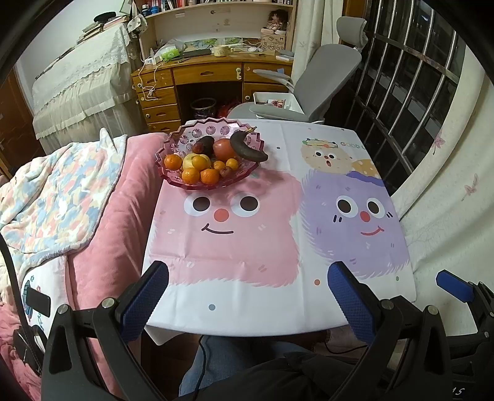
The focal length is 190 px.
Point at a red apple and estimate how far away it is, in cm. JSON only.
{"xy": [224, 149], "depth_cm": 46.4}
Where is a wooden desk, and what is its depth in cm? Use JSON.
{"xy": [210, 73], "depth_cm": 105.3}
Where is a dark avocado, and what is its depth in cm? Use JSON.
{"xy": [206, 142], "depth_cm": 48.4}
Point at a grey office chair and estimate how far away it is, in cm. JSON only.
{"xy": [311, 83], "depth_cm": 76.2}
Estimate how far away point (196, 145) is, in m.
0.447
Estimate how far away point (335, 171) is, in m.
0.516
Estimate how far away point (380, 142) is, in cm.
62.7
